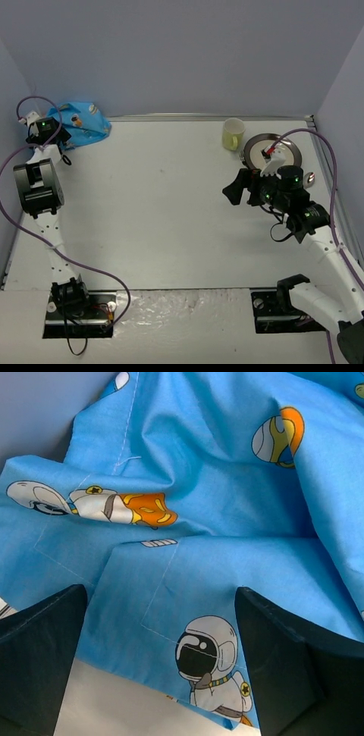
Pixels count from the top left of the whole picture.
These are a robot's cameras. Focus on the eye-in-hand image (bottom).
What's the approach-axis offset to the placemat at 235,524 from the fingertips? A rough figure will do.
~4 cm
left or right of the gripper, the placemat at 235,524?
Right
